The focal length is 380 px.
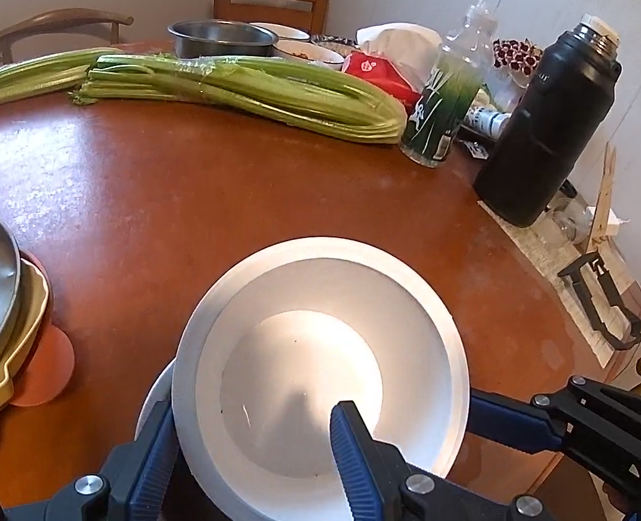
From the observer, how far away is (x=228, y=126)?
0.40 m

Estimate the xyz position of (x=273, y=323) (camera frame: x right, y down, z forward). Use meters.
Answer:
(-0.019, 0.025, 0.152)

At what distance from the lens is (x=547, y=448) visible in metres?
0.12

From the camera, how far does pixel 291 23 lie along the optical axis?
3.752ft

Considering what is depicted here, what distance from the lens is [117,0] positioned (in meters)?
0.93

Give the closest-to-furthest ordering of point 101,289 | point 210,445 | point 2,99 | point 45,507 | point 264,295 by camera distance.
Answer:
point 45,507 < point 210,445 < point 264,295 < point 101,289 < point 2,99

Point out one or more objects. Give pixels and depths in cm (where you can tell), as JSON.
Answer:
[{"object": "green-labelled bottle", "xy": [444, 106], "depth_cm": 41.9}, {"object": "steel pot", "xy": [222, 34]}, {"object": "wide white bowl", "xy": [313, 349], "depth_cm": 15.7}, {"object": "black thermos", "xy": [549, 125], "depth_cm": 36.7}, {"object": "table", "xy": [139, 200], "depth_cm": 28.4}]

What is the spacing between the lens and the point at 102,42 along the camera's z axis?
0.99 metres

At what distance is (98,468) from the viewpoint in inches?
5.76

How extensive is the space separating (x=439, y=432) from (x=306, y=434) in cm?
5.4

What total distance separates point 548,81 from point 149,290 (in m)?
0.45

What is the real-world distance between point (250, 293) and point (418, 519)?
0.09 meters

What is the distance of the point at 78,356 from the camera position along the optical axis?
183 mm

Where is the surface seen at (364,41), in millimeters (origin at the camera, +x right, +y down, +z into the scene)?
(72, -311, 478)

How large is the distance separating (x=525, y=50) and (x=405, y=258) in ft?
2.06

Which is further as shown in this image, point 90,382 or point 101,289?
point 101,289

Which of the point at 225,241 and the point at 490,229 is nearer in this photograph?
the point at 225,241

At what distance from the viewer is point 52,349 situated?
0.502ft
